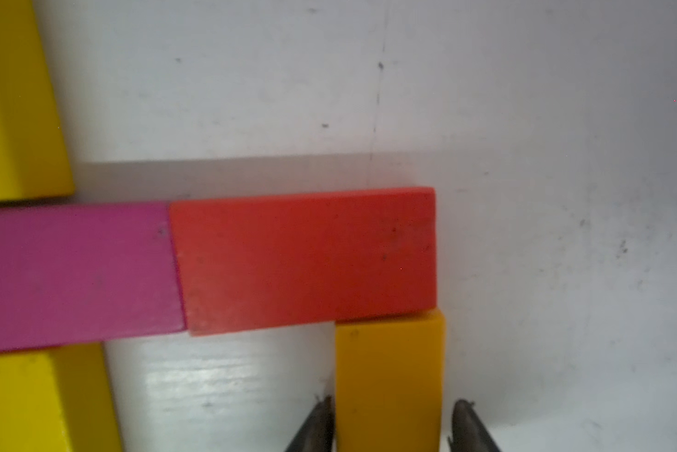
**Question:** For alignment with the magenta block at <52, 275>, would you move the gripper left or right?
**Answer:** Confirmed: left.

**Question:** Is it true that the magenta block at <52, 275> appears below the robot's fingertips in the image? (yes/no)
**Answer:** No.

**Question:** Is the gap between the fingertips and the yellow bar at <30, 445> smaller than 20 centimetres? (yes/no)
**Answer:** Yes.

